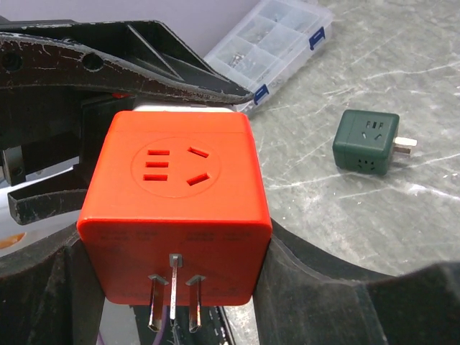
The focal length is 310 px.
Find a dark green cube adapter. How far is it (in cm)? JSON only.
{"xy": [365, 143], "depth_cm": 33.9}
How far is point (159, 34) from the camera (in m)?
0.184
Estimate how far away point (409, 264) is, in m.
0.322
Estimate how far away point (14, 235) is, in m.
0.414
